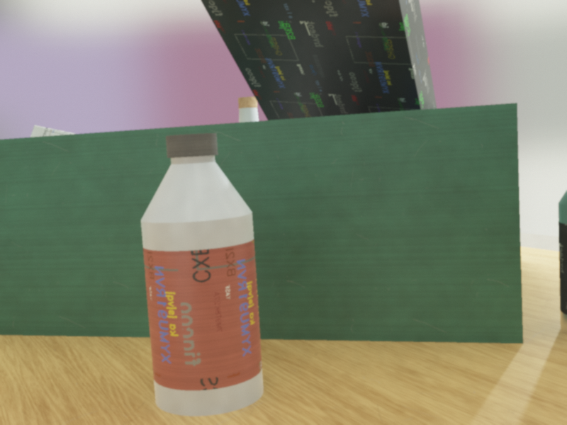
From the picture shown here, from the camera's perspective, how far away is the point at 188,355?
380 millimetres

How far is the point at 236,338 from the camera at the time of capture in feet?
1.27

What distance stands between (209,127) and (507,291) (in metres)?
0.25

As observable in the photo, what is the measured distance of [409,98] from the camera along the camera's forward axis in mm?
677

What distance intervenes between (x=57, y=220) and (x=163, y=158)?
0.11m

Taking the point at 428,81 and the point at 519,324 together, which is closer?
the point at 519,324

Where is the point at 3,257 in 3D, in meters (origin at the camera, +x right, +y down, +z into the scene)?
(-0.242, 0.039, 0.581)

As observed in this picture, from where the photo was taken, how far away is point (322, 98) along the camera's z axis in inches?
28.27

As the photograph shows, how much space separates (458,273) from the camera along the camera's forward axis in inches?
19.11

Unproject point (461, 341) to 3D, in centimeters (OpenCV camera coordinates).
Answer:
(12.9, 9.4, 49.0)

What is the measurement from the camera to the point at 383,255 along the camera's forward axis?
19.60 inches

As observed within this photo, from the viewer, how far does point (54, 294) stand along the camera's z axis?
1.878ft

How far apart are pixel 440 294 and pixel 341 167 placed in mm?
117

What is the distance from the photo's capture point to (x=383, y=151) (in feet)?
1.61

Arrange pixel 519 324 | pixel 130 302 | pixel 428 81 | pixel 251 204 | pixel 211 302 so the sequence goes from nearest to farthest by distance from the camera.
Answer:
pixel 211 302 < pixel 519 324 < pixel 251 204 < pixel 130 302 < pixel 428 81

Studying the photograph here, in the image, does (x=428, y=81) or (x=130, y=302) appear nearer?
(x=130, y=302)

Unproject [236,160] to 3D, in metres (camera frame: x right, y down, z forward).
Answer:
(-0.036, -0.040, 0.518)

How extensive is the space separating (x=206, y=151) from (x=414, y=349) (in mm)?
212

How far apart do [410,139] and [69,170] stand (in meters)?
0.28

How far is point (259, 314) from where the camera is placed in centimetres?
52.7

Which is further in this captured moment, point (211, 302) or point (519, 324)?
point (519, 324)

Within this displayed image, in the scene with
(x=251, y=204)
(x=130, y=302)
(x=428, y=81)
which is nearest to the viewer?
(x=251, y=204)

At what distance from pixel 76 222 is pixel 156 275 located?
204mm
